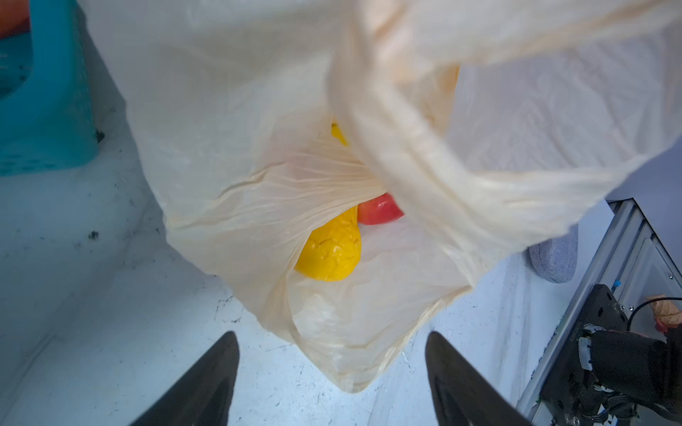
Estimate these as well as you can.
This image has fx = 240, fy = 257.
The forward distance from the fingertips along the approach axis to the yellow fruit near (332, 250) is 7.7 centimetres.
